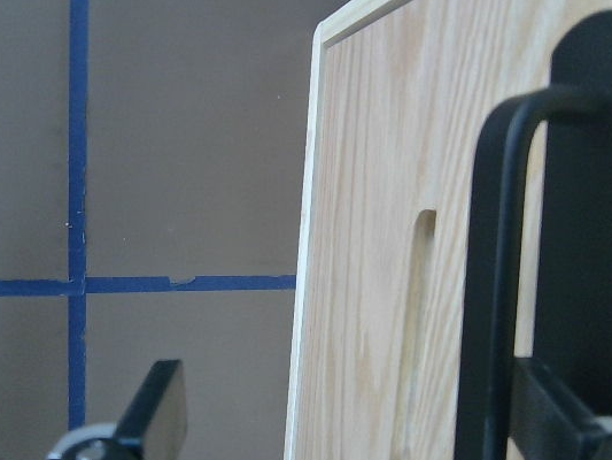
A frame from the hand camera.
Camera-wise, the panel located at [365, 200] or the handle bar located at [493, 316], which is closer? the handle bar
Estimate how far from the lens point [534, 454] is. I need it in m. 0.125 meters
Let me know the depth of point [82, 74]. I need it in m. 0.307 meters
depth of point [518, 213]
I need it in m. 0.128 meters
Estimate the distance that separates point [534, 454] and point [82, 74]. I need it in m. 0.293 meters
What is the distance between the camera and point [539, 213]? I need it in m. 0.158 meters
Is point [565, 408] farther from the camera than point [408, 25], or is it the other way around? point [408, 25]
